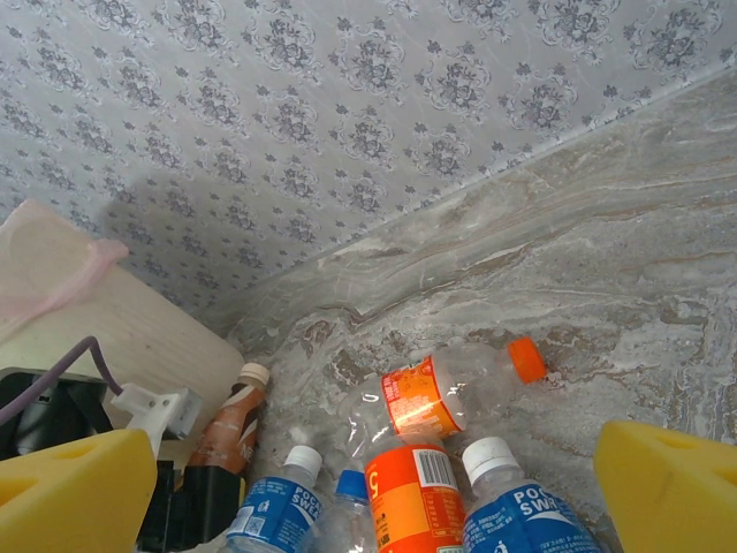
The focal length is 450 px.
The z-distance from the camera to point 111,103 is 51.5 cm.
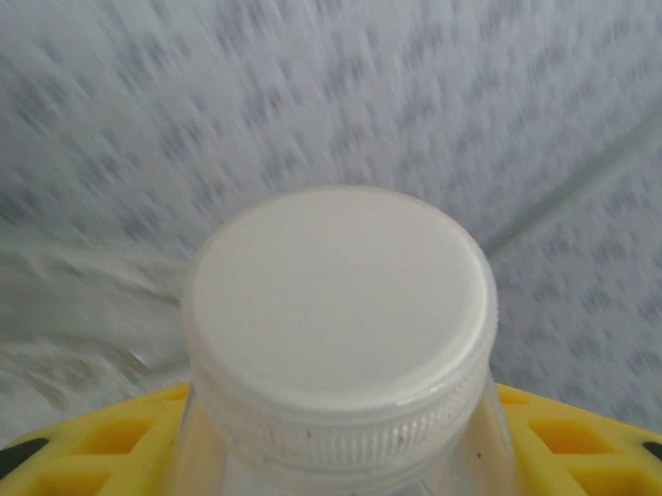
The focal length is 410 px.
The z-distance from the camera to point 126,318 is 42.8 cm.
